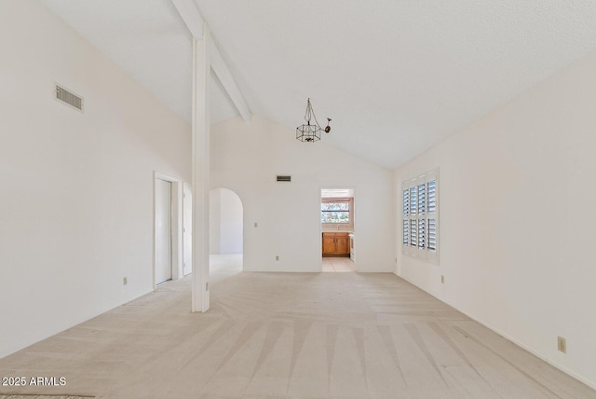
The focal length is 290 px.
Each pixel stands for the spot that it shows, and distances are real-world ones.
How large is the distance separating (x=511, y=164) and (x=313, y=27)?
2.37 metres

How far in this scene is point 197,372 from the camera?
229 centimetres

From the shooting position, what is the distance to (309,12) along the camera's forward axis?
8.97 ft

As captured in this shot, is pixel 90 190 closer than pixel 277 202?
Yes

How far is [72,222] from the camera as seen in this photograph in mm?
3295

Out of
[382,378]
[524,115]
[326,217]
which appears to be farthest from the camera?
[326,217]

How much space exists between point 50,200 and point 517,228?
4.64 m

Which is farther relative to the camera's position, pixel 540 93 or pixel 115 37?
pixel 115 37

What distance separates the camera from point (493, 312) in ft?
10.2

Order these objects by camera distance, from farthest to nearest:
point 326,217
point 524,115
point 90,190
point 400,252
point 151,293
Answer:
point 326,217 > point 400,252 > point 151,293 > point 90,190 > point 524,115

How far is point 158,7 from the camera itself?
10.9ft

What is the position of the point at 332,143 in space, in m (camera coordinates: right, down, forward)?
(0.80, -1.28, 6.66)

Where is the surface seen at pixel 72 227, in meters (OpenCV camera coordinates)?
(-2.54, 0.31, 3.29)

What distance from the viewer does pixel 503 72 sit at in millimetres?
2502

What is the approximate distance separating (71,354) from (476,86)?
4.46 m

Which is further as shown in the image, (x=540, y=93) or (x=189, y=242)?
(x=189, y=242)

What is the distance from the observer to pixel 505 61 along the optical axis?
2371 mm

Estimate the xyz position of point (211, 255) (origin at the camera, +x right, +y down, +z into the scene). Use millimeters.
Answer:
(-2855, 1868, 9695)

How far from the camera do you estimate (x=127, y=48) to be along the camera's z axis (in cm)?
384

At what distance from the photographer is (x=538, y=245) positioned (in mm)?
2508

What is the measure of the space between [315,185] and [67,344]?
511 centimetres

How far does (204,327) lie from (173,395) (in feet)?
4.20

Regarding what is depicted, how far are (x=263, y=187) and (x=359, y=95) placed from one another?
11.9ft
